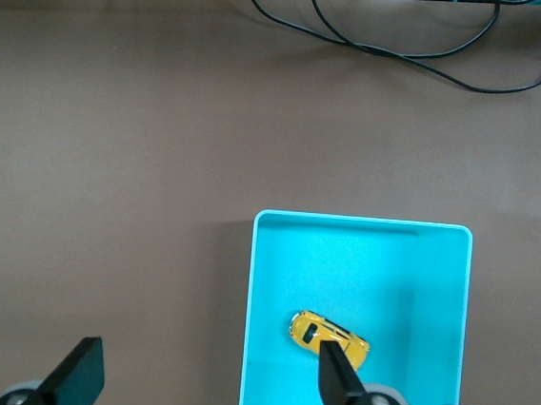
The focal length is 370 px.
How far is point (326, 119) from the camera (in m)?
0.509
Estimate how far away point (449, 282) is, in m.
0.419
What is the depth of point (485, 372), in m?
0.499
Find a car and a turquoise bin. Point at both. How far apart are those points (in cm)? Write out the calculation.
Car: pixel (310, 329), depth ~ 47.0 cm
Turquoise bin: pixel (387, 279), depth ~ 49.9 cm
Offset in the image plane ~ 12.4 cm
Depth offset = 49.9 - 47.0 = 2.9 cm
Straight-line distance = sqrt(offset in the image plane**2 + depth offset**2) = sqrt(12.4**2 + 2.9**2) = 12.7 cm
